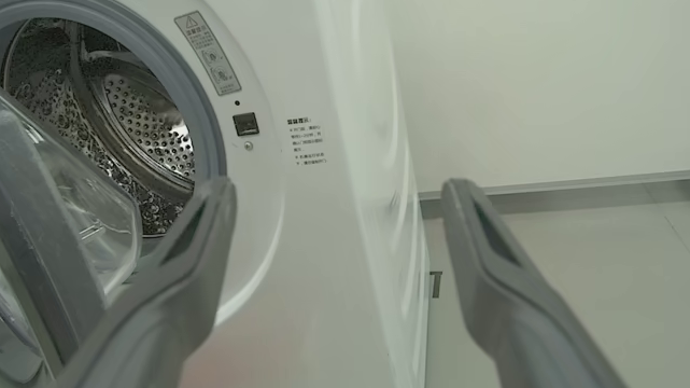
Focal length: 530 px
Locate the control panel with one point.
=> No control panel in view, so I can't say.
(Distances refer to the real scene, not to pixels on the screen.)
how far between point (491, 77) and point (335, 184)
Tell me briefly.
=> roughly 623 millimeters
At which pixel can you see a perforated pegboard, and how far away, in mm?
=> The camera can't see the perforated pegboard from here.
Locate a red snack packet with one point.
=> I can't spot any red snack packet.
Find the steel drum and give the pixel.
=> (114, 102)
